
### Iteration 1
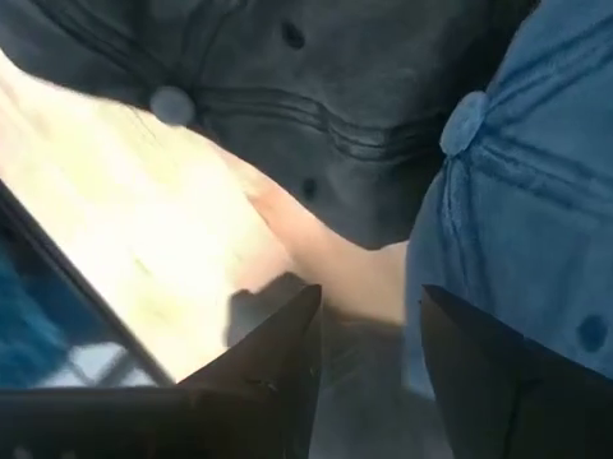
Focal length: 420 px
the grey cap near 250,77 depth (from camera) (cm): 16.7
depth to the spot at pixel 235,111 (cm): 18.0
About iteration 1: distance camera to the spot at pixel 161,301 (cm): 27.5

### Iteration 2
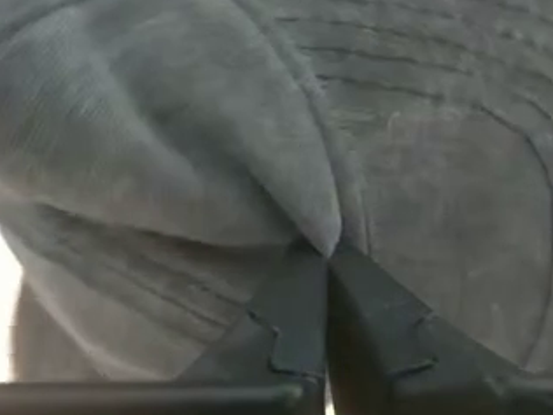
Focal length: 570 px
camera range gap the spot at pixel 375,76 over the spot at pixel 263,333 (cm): 3.9
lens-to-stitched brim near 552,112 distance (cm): 10.9
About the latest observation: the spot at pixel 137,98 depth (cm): 10.0
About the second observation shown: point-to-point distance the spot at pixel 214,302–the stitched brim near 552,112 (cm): 7.4
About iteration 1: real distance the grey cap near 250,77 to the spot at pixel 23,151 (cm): 17.9
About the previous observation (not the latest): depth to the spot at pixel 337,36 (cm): 12.7
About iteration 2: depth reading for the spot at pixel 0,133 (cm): 9.8
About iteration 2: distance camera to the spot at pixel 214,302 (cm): 10.9
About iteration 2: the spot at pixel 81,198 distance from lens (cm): 10.3
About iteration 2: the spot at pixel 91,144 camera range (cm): 9.9
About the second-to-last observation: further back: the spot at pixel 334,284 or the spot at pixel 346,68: spot at pixel 334,284
